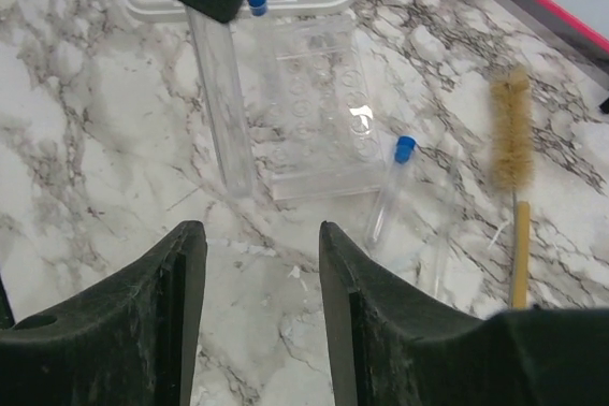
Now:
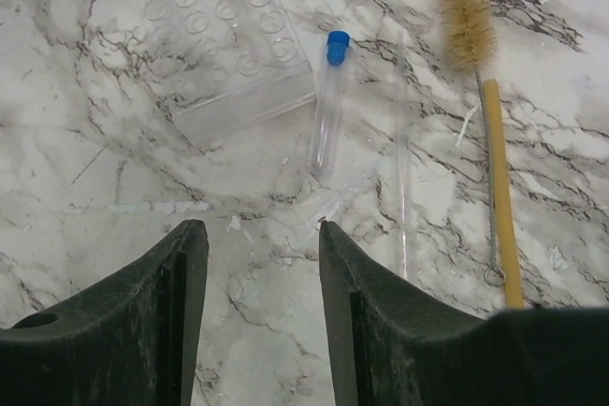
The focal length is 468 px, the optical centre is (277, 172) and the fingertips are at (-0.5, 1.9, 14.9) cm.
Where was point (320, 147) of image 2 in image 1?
[377, 225]
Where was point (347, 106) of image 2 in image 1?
[404, 198]
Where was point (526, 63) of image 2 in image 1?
[556, 194]
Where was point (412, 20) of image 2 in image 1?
[468, 140]
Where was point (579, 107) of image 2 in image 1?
[594, 239]
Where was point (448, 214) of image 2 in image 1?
[472, 303]
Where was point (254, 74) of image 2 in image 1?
[334, 158]
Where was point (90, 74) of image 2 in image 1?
[198, 126]
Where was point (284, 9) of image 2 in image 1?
[366, 110]
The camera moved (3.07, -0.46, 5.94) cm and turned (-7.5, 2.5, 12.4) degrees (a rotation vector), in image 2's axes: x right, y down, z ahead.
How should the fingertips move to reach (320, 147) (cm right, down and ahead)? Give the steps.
Same point in image 1: (377, 225)
Lens distortion: small
Without the rotation = (377, 225) rotated by (7.5, -2.5, -12.4) degrees = (358, 144)
Shift in x = 358 − 320 = 38 px
Pixels from centre = 358 − 277 = 81 px
Depth = (focal length × move right − pixels from centre × move ahead) ÷ shift = (468 × 3.07 − 81 × 5.94) ÷ 38 = (1436.76 − 481.14) ÷ 38 = 955.62 ÷ 38 = 25.1 cm
Right of the camera = (x − centre x) × depth ÷ focal length = (320 − 277) × 25.1 ÷ 468 = 2.3 cm
Down from the camera = (y − centre y) × depth ÷ focal length = (147 − 172) × 25.1 ÷ 468 = -1.3 cm
Offset = (right, down, depth) − fingertips = (2.3, -1.3, 25.1) − (-0.5, 1.9, 14.9) = (2.8, -3.2, 10.2) cm
Between the fingers? no
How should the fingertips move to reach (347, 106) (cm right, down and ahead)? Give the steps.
Same point in image 1: (404, 198)
Lens distortion: small
Without the rotation = (404, 198) rotated by (7.5, -2.5, -12.4) degrees = (379, 112)
Shift in x = 379 − 347 = 32 px
Pixels from centre = 379 − 277 = 102 px
Depth = (focal length × move right − pixels from centre × move ahead) ÷ shift = (468 × 3.07 − 102 × 5.94) ÷ 32 = (1436.76 − 605.88) ÷ 32 = 830.88 ÷ 32 = 26.0 cm
Right of the camera = (x − centre x) × depth ÷ focal length = (347 − 277) × 26.0 ÷ 468 = 3.9 cm
Down from the camera = (y − centre y) × depth ÷ focal length = (106 − 172) × 26.0 ÷ 468 = -3.7 cm
Offset = (right, down, depth) − fingertips = (3.9, -3.7, 26.0) − (-0.5, 1.9, 14.9) = (4.4, -5.6, 11.1) cm
Between the fingers? no
